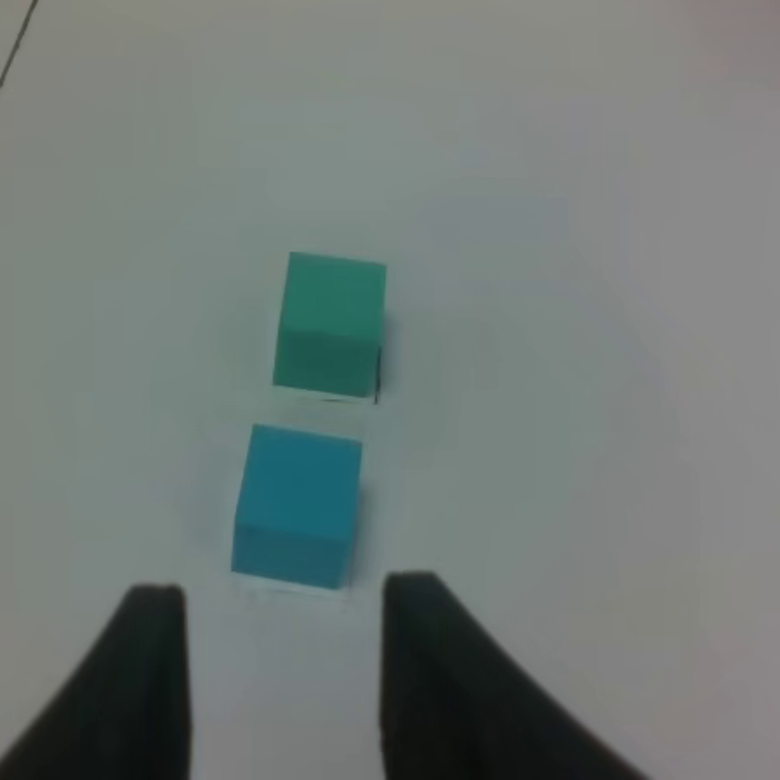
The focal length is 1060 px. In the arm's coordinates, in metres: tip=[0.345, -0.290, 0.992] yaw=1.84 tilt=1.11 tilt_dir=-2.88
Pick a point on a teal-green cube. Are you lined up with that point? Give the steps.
Teal-green cube: at (332, 320)
Spot straight below the gripper: below the picture
Offset right in the picture ~ 0.047 m
Offset up in the picture ~ 0.228 m
Picture right, in the arm's axes = (cos(yaw), sin(yaw)) = (cos(1.84), sin(1.84)) = (-0.266, 0.964)
Picture up, in the arm's axes = (-sin(yaw), cos(yaw)) = (-0.964, -0.266)
Move = offset right * picture right + offset up * picture up = 0.047 * (-0.266, 0.964) + 0.228 * (-0.964, -0.266) = (-0.232, -0.015) m
Target = tip + move = (0.345, -0.290) + (-0.232, -0.015) = (0.113, -0.305) m
Distance to move = sqrt((-0.232)**2 + (-0.015)**2) = 0.232 m
Lined up (within 0.02 m)? 0.232 >= 0.02, so no
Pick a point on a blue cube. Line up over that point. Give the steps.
Blue cube: at (299, 504)
Spot straight below the gripper: below the picture
Offset right in the picture ~ 0.030 m
Offset up in the picture ~ 0.145 m
Picture right, in the arm's axes = (cos(yaw), sin(yaw)) = (cos(1.84), sin(1.84)) = (-0.266, 0.964)
Picture up, in the arm's axes = (-sin(yaw), cos(yaw)) = (-0.964, -0.266)
Move = offset right * picture right + offset up * picture up = 0.030 * (-0.266, 0.964) + 0.145 * (-0.964, -0.266) = (-0.148, -0.010) m
Target = tip + move = (0.345, -0.290) + (-0.148, -0.010) = (0.197, -0.300) m
Distance to move = sqrt((-0.148)**2 + (-0.010)**2) = 0.148 m
Lined up to begin with (within 0.02 m)? 0.148 >= 0.02, so no
